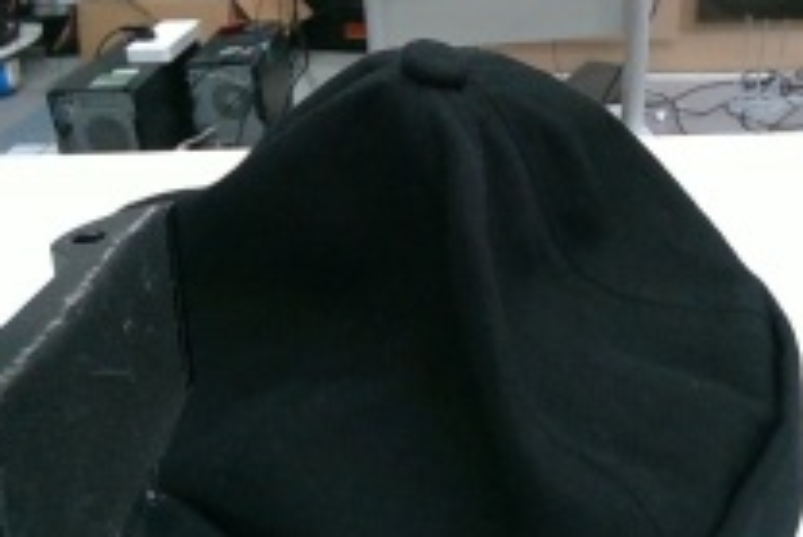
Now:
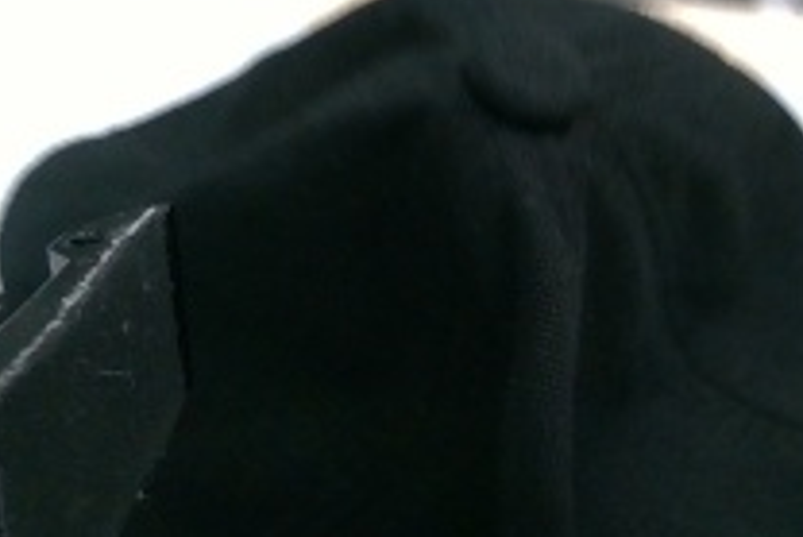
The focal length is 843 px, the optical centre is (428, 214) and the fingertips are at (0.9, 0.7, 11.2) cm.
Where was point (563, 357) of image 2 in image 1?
[480, 231]
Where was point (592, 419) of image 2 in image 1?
[513, 285]
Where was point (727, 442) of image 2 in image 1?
[608, 311]
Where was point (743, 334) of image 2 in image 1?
[609, 257]
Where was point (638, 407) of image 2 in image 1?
[540, 284]
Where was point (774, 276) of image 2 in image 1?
[625, 214]
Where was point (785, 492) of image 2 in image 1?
[649, 334]
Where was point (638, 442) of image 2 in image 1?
[547, 306]
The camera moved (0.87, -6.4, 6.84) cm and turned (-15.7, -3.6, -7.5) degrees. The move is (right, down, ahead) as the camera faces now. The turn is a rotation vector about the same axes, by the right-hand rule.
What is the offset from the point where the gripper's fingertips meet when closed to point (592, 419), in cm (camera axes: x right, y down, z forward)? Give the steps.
In image 1: (513, 285)
Lens distortion: small
With the camera's turn undone = (513, 285) rotated by (15.7, 3.6, 7.5) degrees = (574, 67)
Parallax in y = 67 − 419 = -352 px
Pixels from centre = 67 − 214 = -147 px
Depth = (focal length × move down − pixels from centre × move ahead) ÷ parallax = (843 × (-6.4) − (-147) × 6.84) ÷ (-352) = (-5395.2 − (-1005.48)) ÷ (-352) = -4389.72 ÷ (-352) = 12.5 cm
Right of the camera = (x − centre x) × depth ÷ focal length = (592 − 428) × 12.5 ÷ 843 = 2.4 cm
Down from the camera = (y − centre y) × depth ÷ focal length = (419 − 214) × 12.5 ÷ 843 = 3.0 cm
From the fingertips = (right, down, depth) − fingertips = (2.4, 3.0, 12.5) − (0.9, 0.7, 11.2) = (1.5, 2.3, 1.3) cm
Between the fingers? no
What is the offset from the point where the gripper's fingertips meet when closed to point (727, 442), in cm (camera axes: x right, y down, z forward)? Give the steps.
In image 1: (608, 311)
Lens distortion: small
With the camera's turn undone = (608, 311) rotated by (15.7, 3.6, 7.5) degrees = (666, 106)
Parallax in y = 106 − 442 = -336 px
Pixels from centre = 106 − 214 = -108 px
Depth = (focal length × move down − pixels from centre × move ahead) ÷ parallax = (843 × (-6.4) − (-108) × 6.84) ÷ (-336) = (-5395.2 − (-738.72)) ÷ (-336) = -4656.48 ÷ (-336) = 13.9 cm
Right of the camera = (x − centre x) × depth ÷ focal length = (727 − 428) × 13.9 ÷ 843 = 4.9 cm
Down from the camera = (y − centre y) × depth ÷ focal length = (442 − 214) × 13.9 ÷ 843 = 3.8 cm
From the fingertips = (right, down, depth) − fingertips = (4.9, 3.8, 13.9) − (0.9, 0.7, 11.2) = (4.0, 3.1, 2.7) cm
Between the fingers? no
